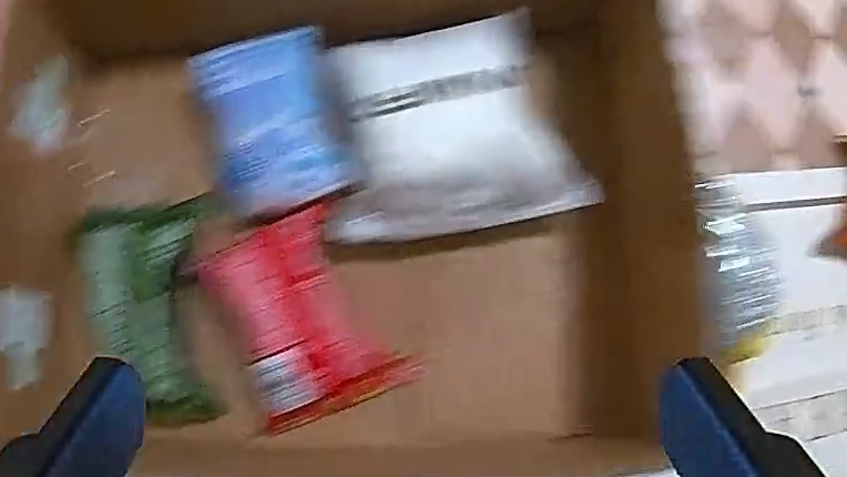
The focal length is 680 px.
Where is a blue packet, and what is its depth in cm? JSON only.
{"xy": [267, 114], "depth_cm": 34.7}
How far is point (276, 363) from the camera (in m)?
0.320
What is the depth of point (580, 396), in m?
0.340
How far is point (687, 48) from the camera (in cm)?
40.5
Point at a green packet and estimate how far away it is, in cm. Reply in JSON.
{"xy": [140, 305], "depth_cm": 31.2}
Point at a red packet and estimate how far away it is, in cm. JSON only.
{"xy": [289, 316], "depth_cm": 32.4}
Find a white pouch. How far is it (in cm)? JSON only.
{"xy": [450, 125], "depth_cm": 32.5}
